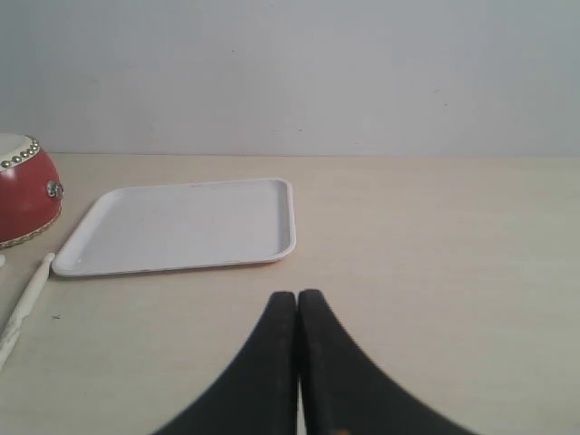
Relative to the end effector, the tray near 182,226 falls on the left.
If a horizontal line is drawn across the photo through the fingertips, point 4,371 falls below it.
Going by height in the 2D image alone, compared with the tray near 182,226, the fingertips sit lower.
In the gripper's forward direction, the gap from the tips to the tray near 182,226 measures 405 millimetres.
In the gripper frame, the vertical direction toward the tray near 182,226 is down.
